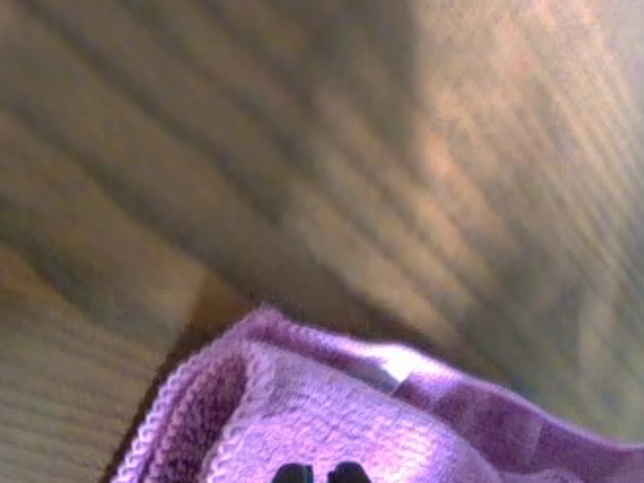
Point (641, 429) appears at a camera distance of 28.6 centimeters.
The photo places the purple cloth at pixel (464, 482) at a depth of 16.3 centimeters.
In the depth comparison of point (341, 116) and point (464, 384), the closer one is point (341, 116).
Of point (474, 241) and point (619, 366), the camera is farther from point (619, 366).
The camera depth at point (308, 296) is 14.7 centimeters.
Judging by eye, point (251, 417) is 12.5 centimeters from the camera.
